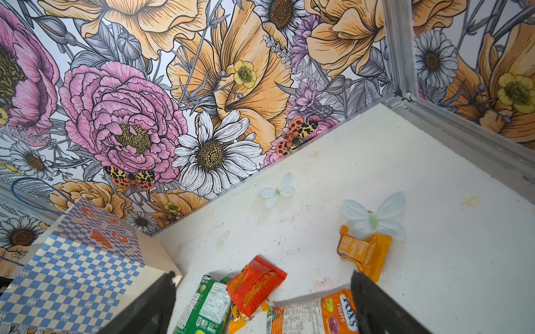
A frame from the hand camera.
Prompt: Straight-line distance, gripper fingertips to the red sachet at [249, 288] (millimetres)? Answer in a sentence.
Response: From the fingertips, the distance to the red sachet at [249, 288] comes to 271 millimetres.

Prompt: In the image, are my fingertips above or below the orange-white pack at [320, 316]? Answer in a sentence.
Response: In the image, the fingertips are above the orange-white pack at [320, 316].

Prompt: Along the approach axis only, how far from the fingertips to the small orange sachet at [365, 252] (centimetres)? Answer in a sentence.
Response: Along the tool axis, the small orange sachet at [365, 252] sits beyond the tool tip by 14.6 centimetres.

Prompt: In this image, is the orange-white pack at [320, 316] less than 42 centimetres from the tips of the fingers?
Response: yes

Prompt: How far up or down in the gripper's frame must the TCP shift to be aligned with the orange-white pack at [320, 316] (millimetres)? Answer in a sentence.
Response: In the gripper frame, the vertical correction needed to align with the orange-white pack at [320, 316] is 191 millimetres down.

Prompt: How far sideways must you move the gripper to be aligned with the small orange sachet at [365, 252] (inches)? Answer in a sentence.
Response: The lateral move that lines the hand up with the small orange sachet at [365, 252] is 6.4 inches right.

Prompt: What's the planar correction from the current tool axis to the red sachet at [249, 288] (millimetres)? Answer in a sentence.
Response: The sideways and vertical offset from the gripper's axis to the red sachet at [249, 288] is 19 millimetres left and 225 millimetres down.

